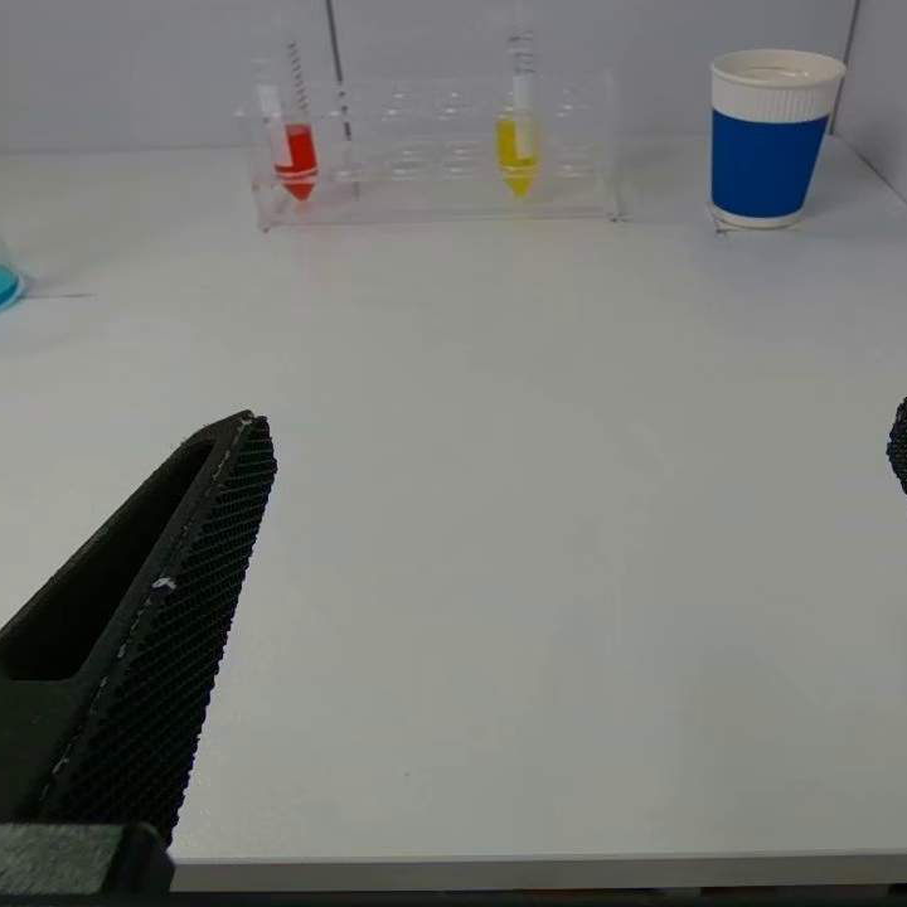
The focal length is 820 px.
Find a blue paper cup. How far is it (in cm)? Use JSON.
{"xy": [772, 83], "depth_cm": 45.6}
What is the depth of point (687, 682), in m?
0.252
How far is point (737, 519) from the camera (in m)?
0.310
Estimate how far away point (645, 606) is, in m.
0.277
